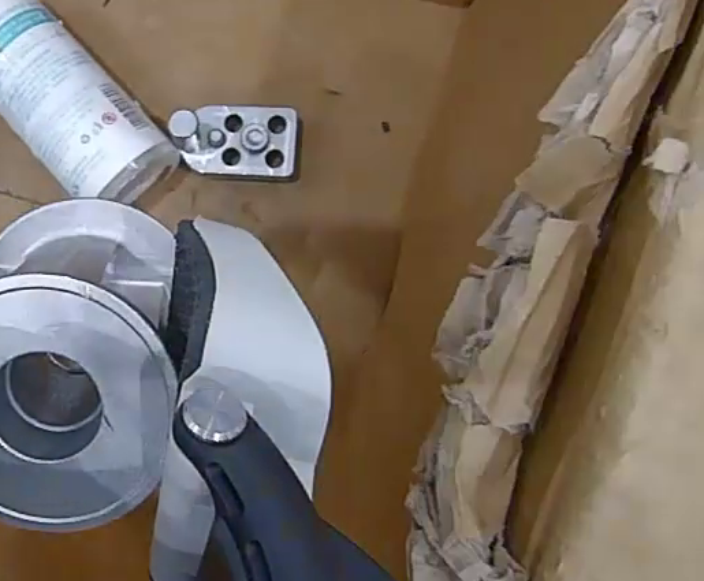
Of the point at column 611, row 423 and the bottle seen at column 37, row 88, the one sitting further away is the bottle seen at column 37, row 88.
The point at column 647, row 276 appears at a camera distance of 113 mm.
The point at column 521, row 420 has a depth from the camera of 121 mm.
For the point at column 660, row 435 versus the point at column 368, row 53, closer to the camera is the point at column 660, row 435.
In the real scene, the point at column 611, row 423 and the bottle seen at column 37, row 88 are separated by 192 mm, point to point.
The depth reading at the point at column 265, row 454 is 84 mm.
